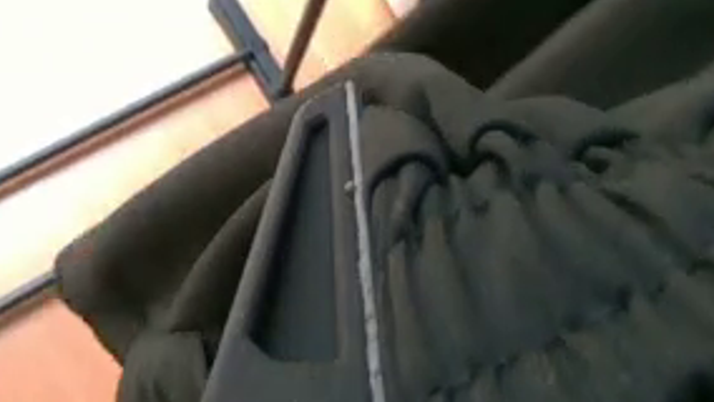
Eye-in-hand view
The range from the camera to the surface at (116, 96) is 1.22 m.
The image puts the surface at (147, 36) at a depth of 1.25 m.
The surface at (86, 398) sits 1.10 m from the camera.
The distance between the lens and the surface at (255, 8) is 1.31 m.
